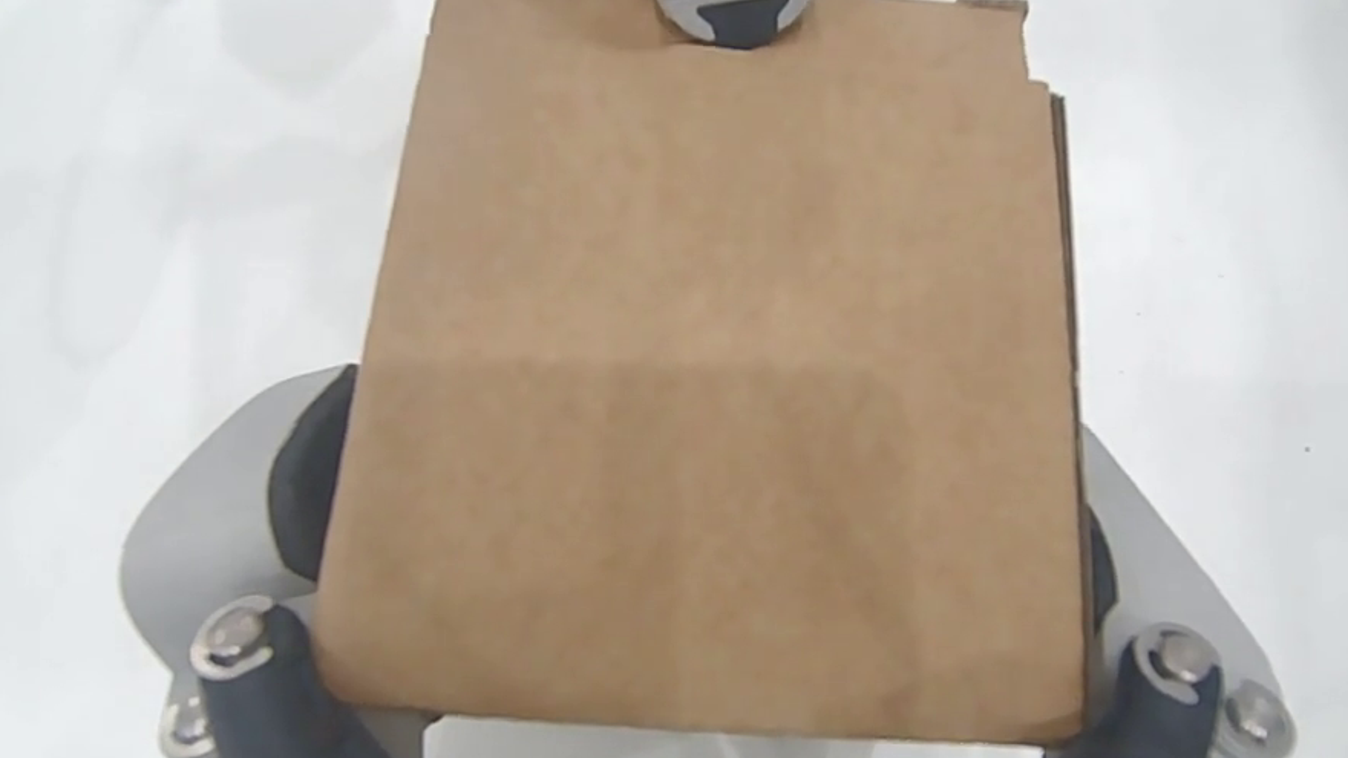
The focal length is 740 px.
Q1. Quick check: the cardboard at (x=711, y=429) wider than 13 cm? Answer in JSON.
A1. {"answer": false}

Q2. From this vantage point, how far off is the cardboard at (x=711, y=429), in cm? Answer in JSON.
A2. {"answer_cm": 8.0}

